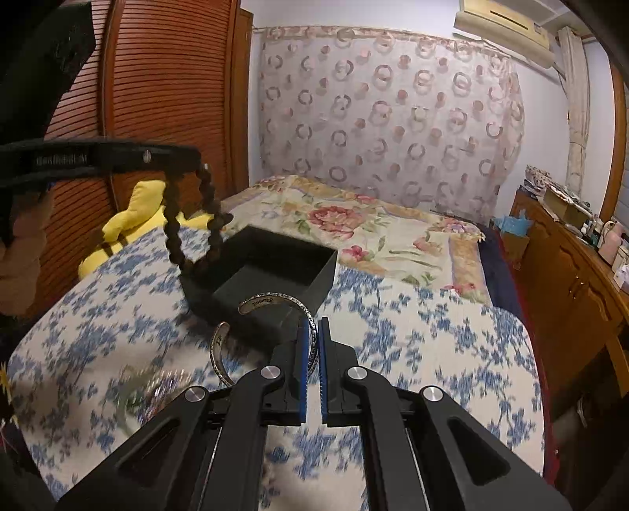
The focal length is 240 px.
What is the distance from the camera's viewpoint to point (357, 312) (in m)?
0.27

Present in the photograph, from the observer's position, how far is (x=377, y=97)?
5.034ft

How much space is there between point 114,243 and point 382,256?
35.22 inches

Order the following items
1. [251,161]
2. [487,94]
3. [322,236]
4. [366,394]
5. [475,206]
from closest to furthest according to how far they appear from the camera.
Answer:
[366,394]
[322,236]
[487,94]
[475,206]
[251,161]

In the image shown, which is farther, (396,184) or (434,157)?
(396,184)

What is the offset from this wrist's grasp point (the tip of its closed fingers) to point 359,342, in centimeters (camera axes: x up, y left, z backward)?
(-4.3, -4.7, -10.9)

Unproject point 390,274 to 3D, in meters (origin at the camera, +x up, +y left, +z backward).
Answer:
(-0.033, -0.260, -0.787)

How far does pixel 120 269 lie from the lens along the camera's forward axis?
31.0 cm

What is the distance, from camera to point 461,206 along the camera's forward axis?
1.72m

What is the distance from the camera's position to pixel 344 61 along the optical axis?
1427 mm

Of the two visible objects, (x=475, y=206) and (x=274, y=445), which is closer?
(x=274, y=445)

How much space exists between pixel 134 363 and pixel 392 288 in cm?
32.4

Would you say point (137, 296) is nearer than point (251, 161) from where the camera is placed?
Yes

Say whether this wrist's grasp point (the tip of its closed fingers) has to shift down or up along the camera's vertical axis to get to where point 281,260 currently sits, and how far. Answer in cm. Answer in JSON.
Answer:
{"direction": "up", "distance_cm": 4.2}

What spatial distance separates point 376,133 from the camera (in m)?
1.70

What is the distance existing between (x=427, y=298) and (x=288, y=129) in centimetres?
209.2

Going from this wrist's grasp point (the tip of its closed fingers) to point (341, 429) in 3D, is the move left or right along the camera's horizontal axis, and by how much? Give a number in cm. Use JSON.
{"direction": "right", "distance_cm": 2.1}

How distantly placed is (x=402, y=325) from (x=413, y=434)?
209 millimetres

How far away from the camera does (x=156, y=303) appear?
0.26 meters

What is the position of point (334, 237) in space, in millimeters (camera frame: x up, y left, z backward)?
(112, -85, -973)

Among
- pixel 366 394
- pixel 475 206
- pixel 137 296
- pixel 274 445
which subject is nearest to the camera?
pixel 366 394

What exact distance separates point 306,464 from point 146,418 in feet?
0.47

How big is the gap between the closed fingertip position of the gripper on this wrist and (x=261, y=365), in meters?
0.11

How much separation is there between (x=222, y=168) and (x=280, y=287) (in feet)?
3.81

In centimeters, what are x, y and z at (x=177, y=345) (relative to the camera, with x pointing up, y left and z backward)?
(-8.5, 14.3, -21.8)

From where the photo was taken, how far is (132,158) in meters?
0.09

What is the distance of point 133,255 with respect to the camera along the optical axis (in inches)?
13.51
